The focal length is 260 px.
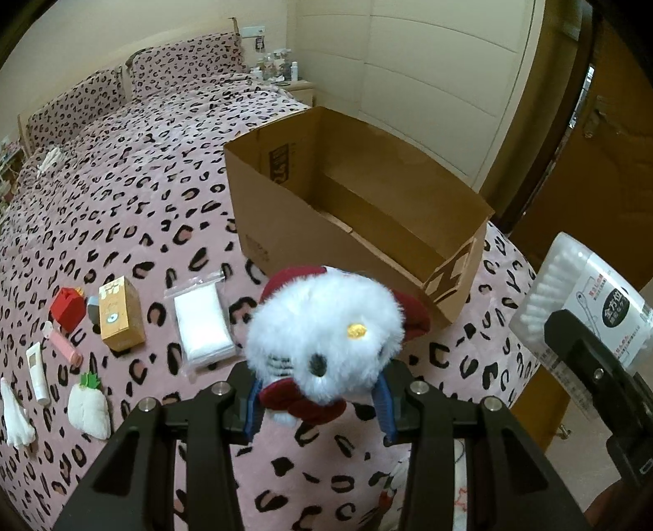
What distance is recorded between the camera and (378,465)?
22.1 centimetres

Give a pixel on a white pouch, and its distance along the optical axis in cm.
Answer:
[203,324], 24.9 cm

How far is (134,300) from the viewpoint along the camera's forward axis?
0.851 feet

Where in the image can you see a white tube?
(37, 369)

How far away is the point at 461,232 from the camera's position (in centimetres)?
25.0

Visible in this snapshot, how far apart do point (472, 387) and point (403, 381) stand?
0.924 ft

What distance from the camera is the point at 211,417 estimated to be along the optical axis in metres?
0.058

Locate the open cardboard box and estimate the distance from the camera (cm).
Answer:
[286,228], 20.7 cm

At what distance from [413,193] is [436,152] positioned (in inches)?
36.56

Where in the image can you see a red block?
(68, 309)

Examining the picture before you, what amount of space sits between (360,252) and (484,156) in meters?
0.971

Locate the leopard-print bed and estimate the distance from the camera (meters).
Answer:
(141, 195), 0.404 meters

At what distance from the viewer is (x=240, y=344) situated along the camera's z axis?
269 millimetres

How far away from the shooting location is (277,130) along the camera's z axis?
233 mm

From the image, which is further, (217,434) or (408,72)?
(408,72)

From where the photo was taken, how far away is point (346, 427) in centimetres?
23.5

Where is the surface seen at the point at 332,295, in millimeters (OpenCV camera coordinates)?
(2, 10, 81)

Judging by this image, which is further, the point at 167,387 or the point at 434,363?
the point at 434,363

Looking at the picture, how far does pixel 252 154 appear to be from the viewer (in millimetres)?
226

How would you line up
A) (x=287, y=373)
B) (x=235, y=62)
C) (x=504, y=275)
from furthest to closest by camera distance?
(x=235, y=62) → (x=504, y=275) → (x=287, y=373)

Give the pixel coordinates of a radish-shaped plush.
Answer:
[89,407]

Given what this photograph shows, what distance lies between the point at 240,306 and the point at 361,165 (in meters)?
0.225

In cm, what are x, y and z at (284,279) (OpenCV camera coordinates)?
(-1.6, 0.5, 9.6)
